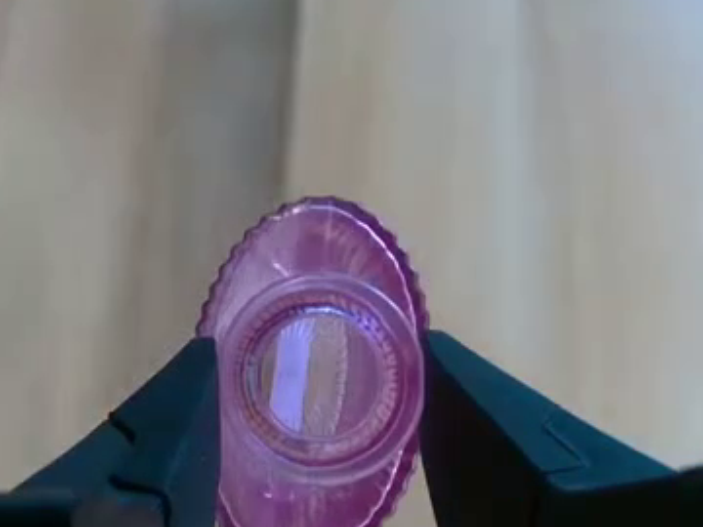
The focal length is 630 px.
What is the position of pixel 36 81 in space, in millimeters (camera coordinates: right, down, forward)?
(-130, -76, 246)

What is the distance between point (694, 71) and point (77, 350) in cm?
27.1

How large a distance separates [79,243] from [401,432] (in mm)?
184

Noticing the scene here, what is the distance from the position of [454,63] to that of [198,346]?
187 mm

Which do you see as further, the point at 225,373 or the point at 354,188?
the point at 354,188

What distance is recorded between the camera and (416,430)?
3.84 inches

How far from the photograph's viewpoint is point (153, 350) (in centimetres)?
24.0

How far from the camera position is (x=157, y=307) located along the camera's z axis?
0.243 m

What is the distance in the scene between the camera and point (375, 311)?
10.6 cm

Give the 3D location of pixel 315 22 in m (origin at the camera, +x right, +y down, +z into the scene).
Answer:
(-0.014, -0.090, 0.237)

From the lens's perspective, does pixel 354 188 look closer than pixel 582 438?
No

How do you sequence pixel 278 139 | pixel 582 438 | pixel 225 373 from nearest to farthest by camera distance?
pixel 582 438
pixel 225 373
pixel 278 139

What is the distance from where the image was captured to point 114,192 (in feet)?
0.810

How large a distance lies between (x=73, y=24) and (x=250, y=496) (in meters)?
0.231

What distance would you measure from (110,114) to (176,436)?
0.217m

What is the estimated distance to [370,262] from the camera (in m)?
0.111

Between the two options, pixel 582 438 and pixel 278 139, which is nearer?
pixel 582 438

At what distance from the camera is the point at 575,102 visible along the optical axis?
0.855 ft

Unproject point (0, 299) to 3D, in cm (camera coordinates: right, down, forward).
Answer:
(-13.4, 1.4, 22.7)

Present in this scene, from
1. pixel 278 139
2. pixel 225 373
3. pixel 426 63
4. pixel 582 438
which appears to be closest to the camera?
pixel 582 438

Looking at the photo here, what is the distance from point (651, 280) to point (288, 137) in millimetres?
144

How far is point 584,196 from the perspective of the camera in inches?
9.96

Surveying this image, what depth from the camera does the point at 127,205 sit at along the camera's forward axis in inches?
9.74
